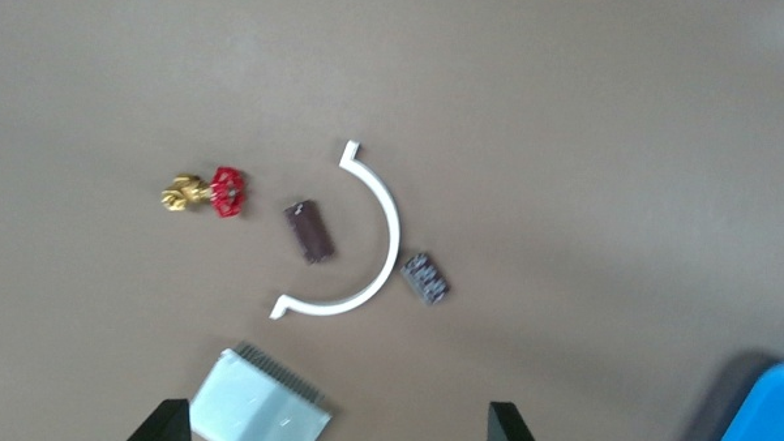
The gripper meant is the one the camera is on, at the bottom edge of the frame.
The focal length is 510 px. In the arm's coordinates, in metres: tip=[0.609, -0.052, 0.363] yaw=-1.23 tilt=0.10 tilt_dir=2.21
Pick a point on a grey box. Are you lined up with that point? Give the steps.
Grey box: at (264, 411)
Going straight down, the gripper lands at: (392, 259)
Error right in the picture ≈ -0.135 m
Error up in the picture ≈ -0.158 m
Picture right, in the arm's axes = (cos(yaw), sin(yaw)) = (cos(-1.23), sin(-1.23)) = (0.334, -0.942)
Picture up, in the arm's axes = (-sin(yaw), cos(yaw)) = (0.942, 0.334)
Move = error right × picture right + error up × picture up = -0.135 × (0.334, -0.942) + (-0.158) × (0.942, 0.334) = (-0.194, 0.074) m
New position = tip + move = (0.609, -0.052) + (-0.194, 0.074) = (0.415, 0.022) m
Distance to move = √((-0.194)² + 0.074²) = 0.208 m
Lined up (within 0.02 m)? 0.208 ≥ 0.02, so no
